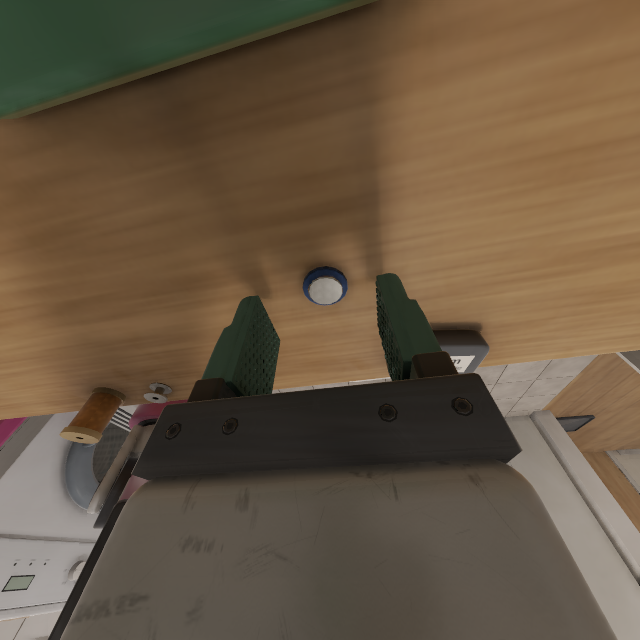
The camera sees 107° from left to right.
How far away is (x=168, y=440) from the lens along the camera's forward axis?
6.6 centimetres

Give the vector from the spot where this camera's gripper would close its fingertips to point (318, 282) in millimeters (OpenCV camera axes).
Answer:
(-2, -18, 9)

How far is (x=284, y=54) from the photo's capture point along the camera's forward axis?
3.21 inches

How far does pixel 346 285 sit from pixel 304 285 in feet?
0.086

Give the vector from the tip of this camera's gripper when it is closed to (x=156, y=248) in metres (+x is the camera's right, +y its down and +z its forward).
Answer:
(-0.094, -0.036, 0.001)

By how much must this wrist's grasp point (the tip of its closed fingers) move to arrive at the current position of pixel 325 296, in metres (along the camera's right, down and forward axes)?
(0.002, -0.010, 0.016)

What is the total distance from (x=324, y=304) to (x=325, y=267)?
25 millimetres

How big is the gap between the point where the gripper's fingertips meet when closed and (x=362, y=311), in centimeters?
4.5

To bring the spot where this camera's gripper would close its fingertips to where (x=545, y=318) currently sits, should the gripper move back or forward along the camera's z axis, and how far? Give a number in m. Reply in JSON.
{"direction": "forward", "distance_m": 0.040}

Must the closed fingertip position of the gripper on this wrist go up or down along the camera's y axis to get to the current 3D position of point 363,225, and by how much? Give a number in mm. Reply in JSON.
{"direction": "up", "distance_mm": 46}

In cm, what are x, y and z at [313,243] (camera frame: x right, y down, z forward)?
(-0.4, -4.3, 13.0)

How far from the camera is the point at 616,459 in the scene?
10.146 feet

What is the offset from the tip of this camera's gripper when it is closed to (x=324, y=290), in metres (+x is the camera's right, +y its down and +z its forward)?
(0.002, -0.014, 0.013)

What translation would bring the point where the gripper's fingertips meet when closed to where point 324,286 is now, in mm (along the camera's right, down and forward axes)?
(2, -16, 11)

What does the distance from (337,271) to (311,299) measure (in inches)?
1.04

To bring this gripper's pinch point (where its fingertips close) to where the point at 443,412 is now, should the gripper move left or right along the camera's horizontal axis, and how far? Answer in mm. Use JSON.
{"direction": "right", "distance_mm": 29}

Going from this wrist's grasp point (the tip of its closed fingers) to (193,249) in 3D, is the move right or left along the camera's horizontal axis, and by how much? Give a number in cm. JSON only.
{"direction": "left", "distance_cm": 7.3}

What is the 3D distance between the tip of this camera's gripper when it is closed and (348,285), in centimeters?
3.1

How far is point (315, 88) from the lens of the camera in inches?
3.44

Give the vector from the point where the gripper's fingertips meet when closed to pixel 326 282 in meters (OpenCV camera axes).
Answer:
(0.003, -0.018, 0.009)
